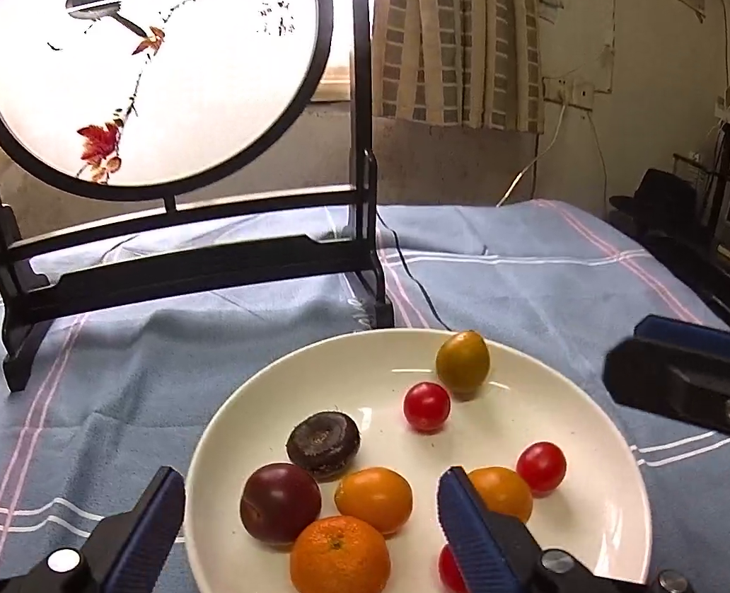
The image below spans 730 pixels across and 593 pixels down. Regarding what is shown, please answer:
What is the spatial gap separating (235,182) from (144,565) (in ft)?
3.455

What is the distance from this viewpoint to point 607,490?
0.213 meters

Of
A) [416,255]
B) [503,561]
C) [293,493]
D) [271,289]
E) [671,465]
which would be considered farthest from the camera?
[416,255]

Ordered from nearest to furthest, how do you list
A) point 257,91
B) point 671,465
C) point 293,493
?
point 293,493 → point 671,465 → point 257,91

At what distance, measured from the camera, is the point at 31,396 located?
0.911 feet

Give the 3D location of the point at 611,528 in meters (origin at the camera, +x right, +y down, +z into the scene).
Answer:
(0.145, 0.122, 0.191)

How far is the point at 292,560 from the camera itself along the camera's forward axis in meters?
0.160

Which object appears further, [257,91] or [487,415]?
[257,91]

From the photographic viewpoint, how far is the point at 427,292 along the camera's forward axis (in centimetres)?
44.0

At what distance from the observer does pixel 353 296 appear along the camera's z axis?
1.402 ft

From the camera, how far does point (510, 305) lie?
16.82 inches

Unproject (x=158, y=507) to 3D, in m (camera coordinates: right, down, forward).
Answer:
(-0.048, 0.049, 0.085)

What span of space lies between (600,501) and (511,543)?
18.6 centimetres

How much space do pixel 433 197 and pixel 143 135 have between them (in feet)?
3.057

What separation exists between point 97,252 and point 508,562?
58.1 centimetres

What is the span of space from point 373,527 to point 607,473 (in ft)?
0.495

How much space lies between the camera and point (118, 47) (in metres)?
0.263

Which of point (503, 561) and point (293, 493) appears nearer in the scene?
point (503, 561)

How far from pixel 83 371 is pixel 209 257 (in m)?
0.152

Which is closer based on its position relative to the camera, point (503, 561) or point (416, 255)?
point (503, 561)

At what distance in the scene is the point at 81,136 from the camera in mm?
283

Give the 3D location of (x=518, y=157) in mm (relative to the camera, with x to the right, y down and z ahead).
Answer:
(432, -398, 1129)

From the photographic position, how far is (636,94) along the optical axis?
1.086 m
